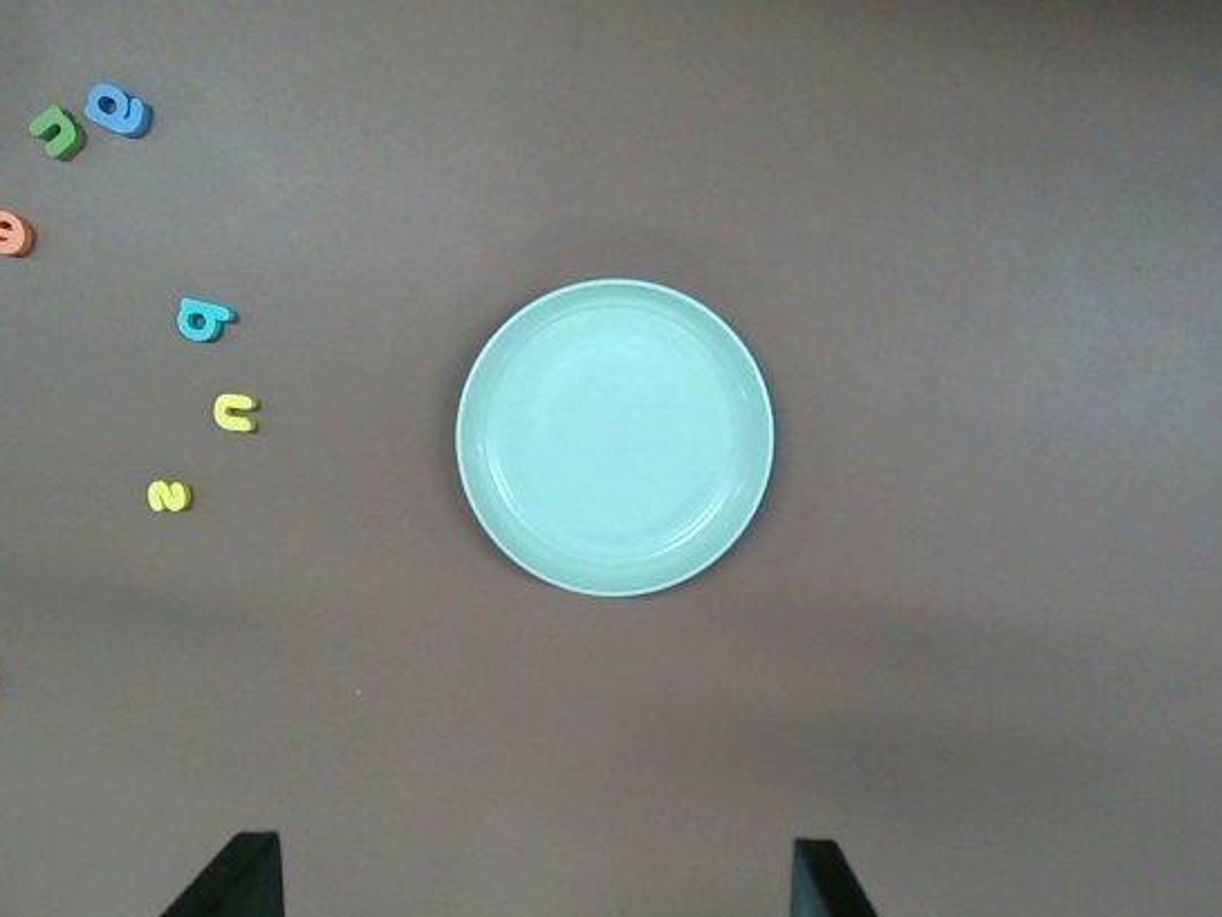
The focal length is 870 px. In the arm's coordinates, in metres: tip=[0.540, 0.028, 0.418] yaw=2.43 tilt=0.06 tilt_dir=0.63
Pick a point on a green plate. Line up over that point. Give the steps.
Green plate: pixel (617, 438)
Going straight down, the gripper lands at: (588, 519)
Error right in the picture ≈ 0.019 m
Error up in the picture ≈ 0.052 m
Picture right, in the arm's axes = (cos(yaw), sin(yaw)) = (cos(2.43), sin(2.43)) = (-0.757, 0.653)
Picture up, in the arm's axes = (-sin(yaw), cos(yaw)) = (-0.653, -0.757)
Move = error right × picture right + error up × picture up = 0.019 × (-0.757, 0.653) + 0.052 × (-0.653, -0.757) = (-0.048, -0.027) m
Target = tip + move = (0.540, 0.028) + (-0.048, -0.027) = (0.492, 0.001) m
Distance to move = √((-0.048)² + (-0.027)²) = 0.055 m
Lined up already (within 0.02 m)? 0.055 ≥ 0.02, so no
